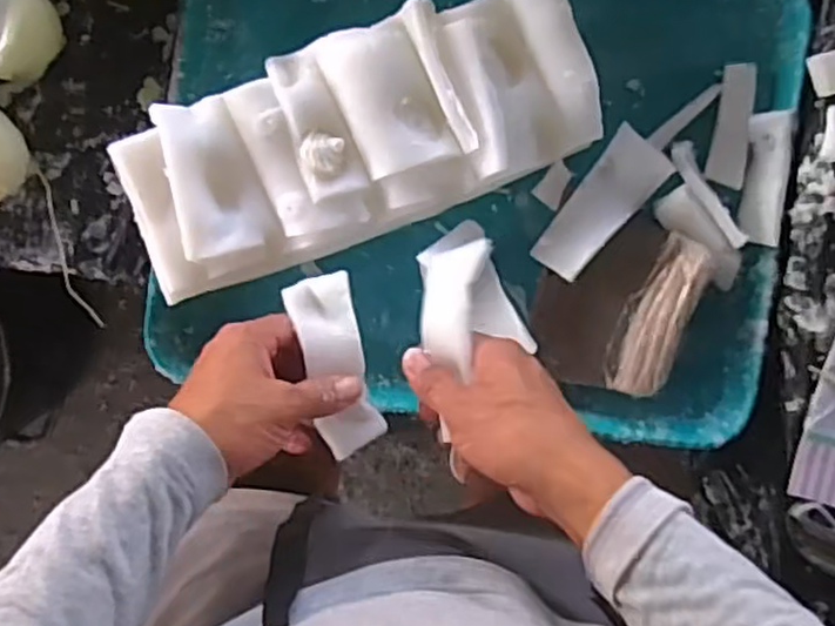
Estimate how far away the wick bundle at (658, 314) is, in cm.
57.9
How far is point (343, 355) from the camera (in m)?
0.503
